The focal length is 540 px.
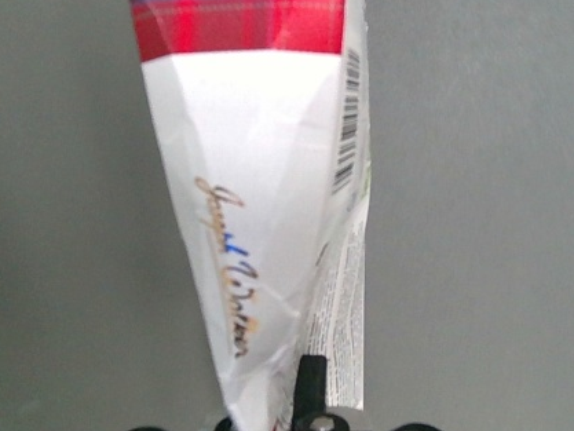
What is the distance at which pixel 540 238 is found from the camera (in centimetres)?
30.3

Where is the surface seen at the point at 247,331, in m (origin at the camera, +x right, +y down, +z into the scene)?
(-0.007, 0.021, 0.096)

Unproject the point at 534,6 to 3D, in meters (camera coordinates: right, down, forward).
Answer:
(0.134, -0.113, 0.276)

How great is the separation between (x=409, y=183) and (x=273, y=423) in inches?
8.49

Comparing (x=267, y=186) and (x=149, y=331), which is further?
(x=149, y=331)

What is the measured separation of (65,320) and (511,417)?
29.6 cm

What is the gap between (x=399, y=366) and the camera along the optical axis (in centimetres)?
33.4

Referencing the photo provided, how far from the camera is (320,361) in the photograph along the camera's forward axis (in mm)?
153

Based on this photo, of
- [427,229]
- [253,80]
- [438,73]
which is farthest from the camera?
[427,229]

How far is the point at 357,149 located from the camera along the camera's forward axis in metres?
0.126

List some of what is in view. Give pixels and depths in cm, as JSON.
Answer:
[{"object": "red cookie box", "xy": [255, 187], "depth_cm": 9.2}]

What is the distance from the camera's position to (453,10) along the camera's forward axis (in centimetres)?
28.3

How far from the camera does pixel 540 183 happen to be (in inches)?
11.66

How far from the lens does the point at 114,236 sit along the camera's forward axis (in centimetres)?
34.4

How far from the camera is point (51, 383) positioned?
0.375 meters

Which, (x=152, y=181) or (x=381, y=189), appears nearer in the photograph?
(x=381, y=189)

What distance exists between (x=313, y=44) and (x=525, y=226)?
10.03 inches

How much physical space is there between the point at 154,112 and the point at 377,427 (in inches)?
12.03
